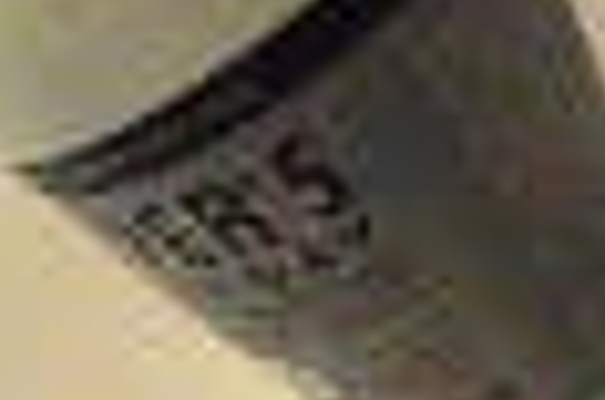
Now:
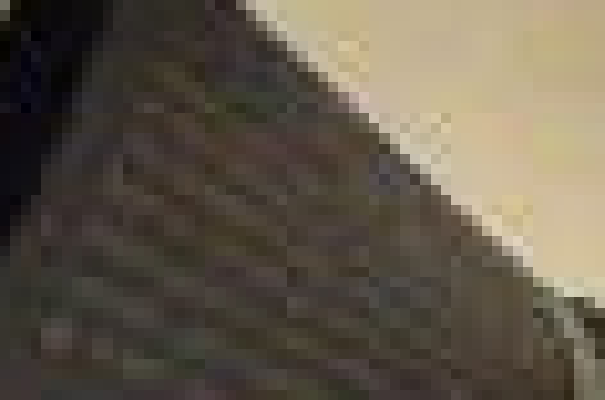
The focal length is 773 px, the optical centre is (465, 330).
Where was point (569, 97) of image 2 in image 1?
out of view
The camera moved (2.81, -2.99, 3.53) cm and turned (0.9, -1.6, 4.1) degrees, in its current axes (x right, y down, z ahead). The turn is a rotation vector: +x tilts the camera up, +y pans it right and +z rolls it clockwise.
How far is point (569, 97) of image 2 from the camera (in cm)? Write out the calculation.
Same point in image 1: out of view, so can't triangulate
Depth by eye ~ 17.0 cm
